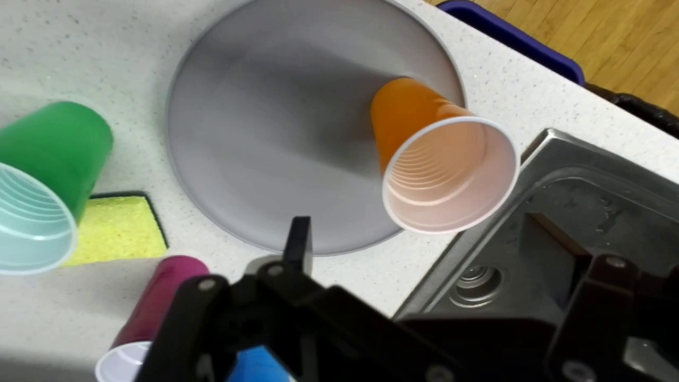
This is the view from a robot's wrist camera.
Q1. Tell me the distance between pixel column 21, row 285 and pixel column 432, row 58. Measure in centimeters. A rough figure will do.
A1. That's roughly 48 centimeters.

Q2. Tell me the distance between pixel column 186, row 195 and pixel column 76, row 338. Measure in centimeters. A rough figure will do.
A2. That's roughly 28 centimeters.

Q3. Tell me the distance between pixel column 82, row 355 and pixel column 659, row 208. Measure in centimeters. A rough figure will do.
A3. That's roughly 74 centimeters.

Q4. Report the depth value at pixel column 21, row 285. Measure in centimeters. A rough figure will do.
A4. It's about 42 centimeters away.

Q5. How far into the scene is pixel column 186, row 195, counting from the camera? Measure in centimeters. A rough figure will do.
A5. Somewhere near 36 centimeters.

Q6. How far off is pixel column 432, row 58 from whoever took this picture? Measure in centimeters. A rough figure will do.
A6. Roughly 32 centimeters from the viewpoint.

